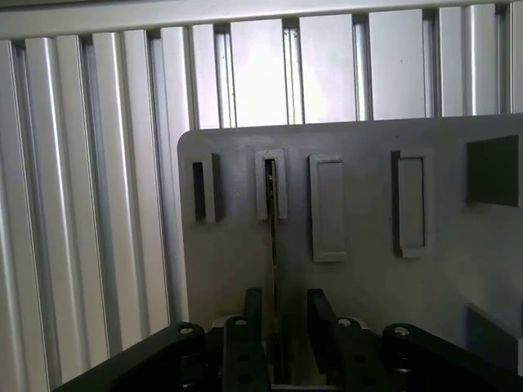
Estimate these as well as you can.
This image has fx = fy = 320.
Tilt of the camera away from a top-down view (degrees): 3°
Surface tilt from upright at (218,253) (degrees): 89°
